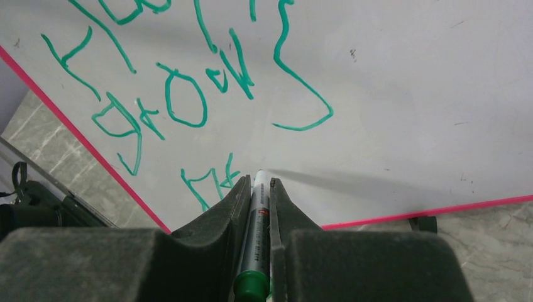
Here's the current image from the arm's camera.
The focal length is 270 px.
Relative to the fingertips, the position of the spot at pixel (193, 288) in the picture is lower.
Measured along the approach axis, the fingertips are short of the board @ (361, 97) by 2 in.
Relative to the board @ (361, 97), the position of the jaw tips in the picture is lower.
